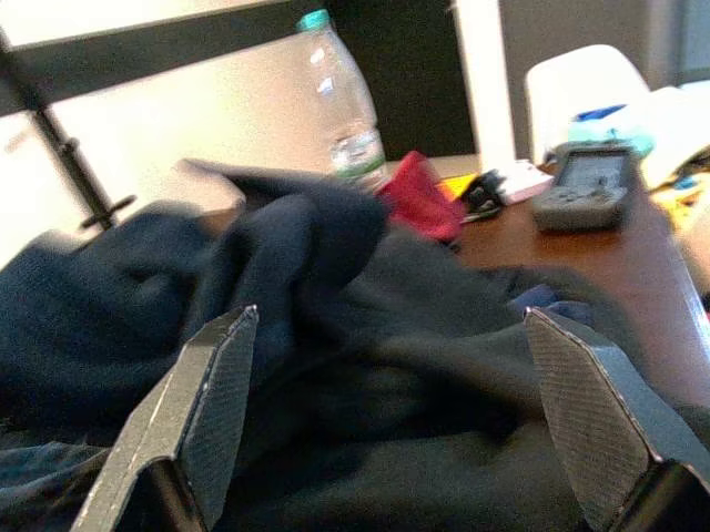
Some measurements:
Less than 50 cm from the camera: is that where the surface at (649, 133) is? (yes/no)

No

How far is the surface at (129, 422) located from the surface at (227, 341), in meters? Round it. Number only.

0.02

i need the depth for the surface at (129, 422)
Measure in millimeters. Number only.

72

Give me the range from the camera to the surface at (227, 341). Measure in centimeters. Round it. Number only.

9

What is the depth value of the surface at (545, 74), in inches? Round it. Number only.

43

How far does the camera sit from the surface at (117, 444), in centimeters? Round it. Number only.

7

